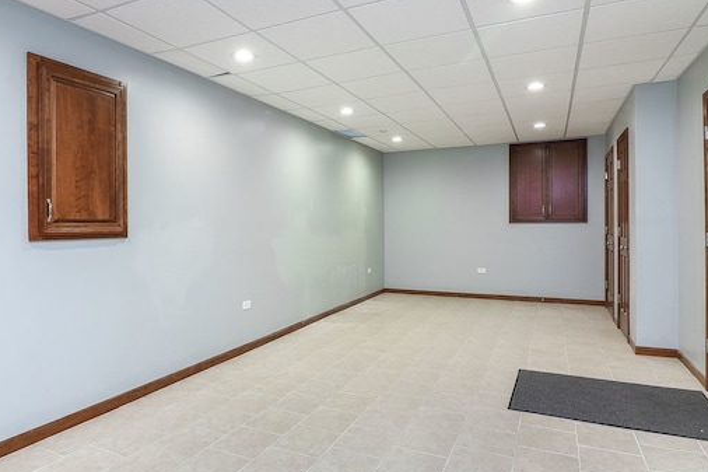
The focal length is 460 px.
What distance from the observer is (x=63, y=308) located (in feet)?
9.86

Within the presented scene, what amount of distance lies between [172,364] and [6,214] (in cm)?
185

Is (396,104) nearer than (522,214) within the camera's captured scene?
Yes

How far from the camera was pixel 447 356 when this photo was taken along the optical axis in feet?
15.9

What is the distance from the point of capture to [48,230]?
113 inches

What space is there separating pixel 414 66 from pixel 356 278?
4358 millimetres

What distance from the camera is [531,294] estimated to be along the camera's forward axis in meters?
8.25

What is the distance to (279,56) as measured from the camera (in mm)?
3749

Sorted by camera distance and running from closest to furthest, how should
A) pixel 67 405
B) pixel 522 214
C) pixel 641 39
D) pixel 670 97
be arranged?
pixel 67 405 → pixel 641 39 → pixel 670 97 → pixel 522 214

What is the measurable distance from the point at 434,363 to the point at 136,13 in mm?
3870

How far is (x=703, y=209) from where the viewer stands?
156 inches

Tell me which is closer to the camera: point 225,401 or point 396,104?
point 225,401

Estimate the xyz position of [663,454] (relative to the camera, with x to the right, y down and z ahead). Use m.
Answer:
(1.82, 1.29, 2.85)

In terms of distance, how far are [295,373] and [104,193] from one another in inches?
89.0

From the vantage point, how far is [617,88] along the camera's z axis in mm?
4987

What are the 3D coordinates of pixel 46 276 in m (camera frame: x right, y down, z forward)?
(-2.02, 0.27, 2.89)

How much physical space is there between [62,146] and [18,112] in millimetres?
309

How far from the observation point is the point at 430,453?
2.80m

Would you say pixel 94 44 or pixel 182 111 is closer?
pixel 94 44

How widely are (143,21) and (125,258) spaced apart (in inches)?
67.5

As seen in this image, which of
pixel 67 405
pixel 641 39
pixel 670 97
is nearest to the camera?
pixel 67 405

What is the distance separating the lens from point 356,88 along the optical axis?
468cm

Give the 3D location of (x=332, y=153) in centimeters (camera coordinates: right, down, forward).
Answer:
(-34, -124, 695)
